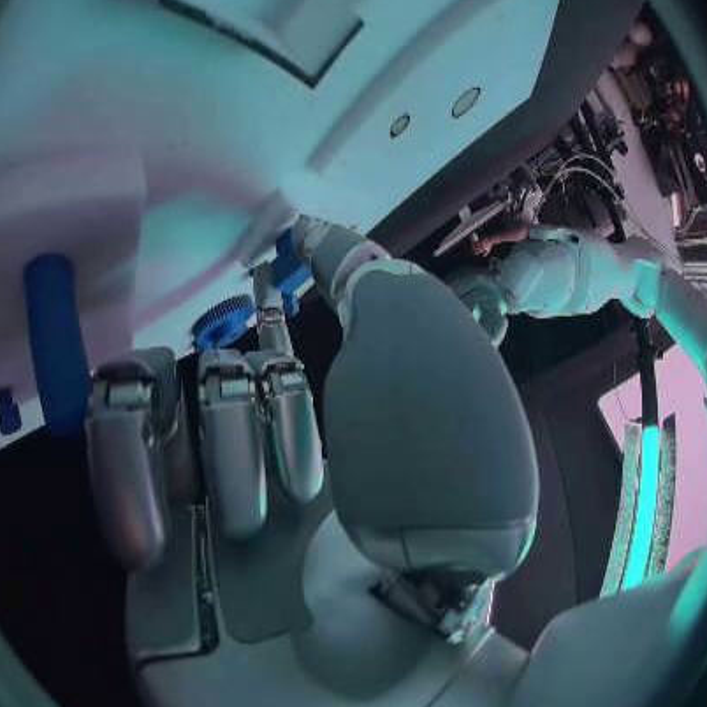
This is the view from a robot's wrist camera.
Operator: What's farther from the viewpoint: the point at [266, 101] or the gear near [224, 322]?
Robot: the gear near [224, 322]
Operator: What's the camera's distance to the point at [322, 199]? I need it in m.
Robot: 0.130 m
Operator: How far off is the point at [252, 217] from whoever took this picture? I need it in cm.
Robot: 10.8 cm
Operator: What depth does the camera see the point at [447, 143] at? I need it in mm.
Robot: 149 mm
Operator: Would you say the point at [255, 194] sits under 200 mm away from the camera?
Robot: yes
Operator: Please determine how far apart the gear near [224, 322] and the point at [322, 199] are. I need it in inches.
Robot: 4.6 in
